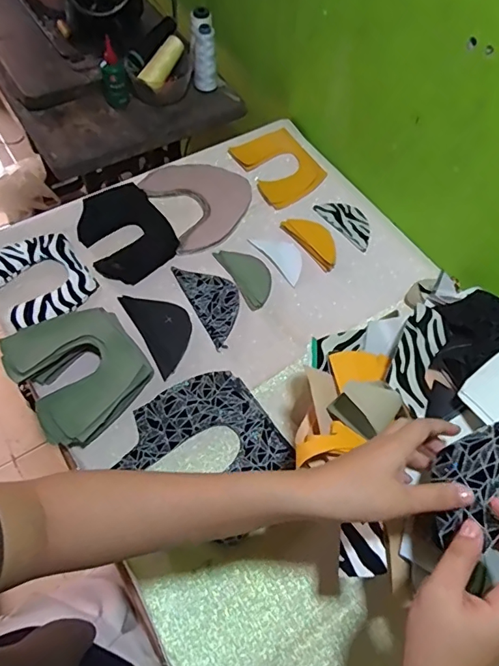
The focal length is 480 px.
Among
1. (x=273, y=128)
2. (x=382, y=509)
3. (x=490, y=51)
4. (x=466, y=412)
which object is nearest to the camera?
(x=382, y=509)

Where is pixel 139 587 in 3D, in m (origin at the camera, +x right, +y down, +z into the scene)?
(-0.117, 0.271, 0.513)

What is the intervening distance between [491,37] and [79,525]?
63.3 cm

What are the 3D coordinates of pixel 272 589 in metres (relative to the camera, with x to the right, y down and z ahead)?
(0.025, 0.277, 0.521)

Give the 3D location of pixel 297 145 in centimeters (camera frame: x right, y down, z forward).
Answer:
(8.5, -33.2, 85.2)

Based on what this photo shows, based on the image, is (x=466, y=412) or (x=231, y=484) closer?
(x=231, y=484)

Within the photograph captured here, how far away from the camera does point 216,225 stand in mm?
768

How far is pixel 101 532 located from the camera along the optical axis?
1.103ft

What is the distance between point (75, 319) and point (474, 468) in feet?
1.648

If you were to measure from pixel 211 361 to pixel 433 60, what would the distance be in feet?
1.565

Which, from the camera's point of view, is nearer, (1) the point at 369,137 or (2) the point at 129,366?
(2) the point at 129,366

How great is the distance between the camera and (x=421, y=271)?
29.65 inches

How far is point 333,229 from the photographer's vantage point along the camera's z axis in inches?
30.68

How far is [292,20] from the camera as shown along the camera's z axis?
0.767 meters

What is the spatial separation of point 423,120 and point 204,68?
44.5cm

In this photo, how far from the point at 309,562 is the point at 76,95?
880 mm

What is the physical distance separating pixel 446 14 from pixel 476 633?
625mm

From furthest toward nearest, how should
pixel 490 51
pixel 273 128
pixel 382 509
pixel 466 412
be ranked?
1. pixel 273 128
2. pixel 490 51
3. pixel 466 412
4. pixel 382 509

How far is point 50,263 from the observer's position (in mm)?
713

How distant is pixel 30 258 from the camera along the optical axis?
71.4cm

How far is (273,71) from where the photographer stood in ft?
2.836

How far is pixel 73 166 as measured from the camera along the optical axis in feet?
2.760

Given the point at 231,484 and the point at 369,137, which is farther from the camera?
the point at 369,137
